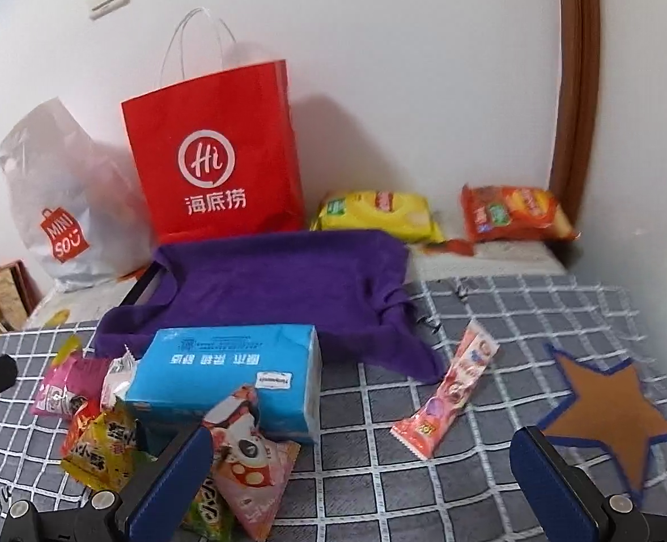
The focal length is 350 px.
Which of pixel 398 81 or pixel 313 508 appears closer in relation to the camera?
pixel 313 508

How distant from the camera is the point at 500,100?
1.649ft

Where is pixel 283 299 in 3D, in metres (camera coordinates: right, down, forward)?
(-0.058, 0.033, 0.404)

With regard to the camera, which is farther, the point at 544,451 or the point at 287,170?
the point at 287,170

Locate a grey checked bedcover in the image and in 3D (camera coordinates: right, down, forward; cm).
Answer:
(412, 535), at (4.9, 17.0, 17.4)

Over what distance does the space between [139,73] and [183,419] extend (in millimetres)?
570

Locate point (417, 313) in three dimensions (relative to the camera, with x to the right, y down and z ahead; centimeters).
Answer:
(8.8, 4.4, 35.7)

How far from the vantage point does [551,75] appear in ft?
1.517

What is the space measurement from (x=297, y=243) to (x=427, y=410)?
29.9cm

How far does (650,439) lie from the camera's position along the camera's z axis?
0.601 ft

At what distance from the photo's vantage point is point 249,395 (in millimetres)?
214

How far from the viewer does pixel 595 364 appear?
0.274 m

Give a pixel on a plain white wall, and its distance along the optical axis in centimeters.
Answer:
(412,55), 47.5 centimeters

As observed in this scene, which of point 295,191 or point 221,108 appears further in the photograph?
point 295,191

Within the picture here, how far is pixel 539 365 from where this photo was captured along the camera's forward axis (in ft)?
0.934

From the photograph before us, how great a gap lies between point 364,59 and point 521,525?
23.89 inches

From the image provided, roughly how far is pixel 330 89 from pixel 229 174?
8.54 inches

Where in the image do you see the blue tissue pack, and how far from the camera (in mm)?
(230, 377), 240 mm

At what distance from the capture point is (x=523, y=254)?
0.469 metres

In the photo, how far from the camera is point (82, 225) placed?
0.432 meters
